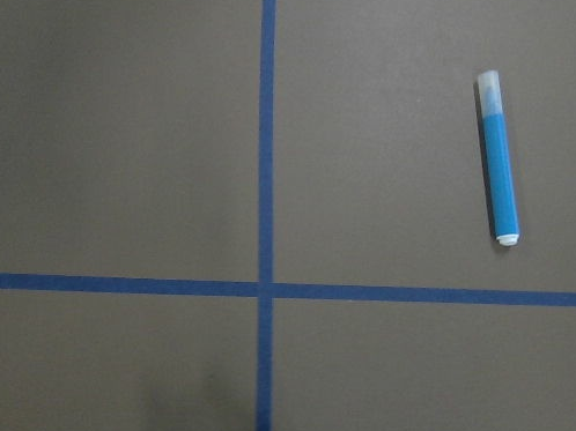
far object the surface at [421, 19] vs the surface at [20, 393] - the surface at [421, 19]
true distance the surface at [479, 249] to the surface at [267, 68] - 20.4 cm
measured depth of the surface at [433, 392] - 35.5 cm
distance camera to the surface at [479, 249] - 38.2 cm
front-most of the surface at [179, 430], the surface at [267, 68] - the surface at [179, 430]
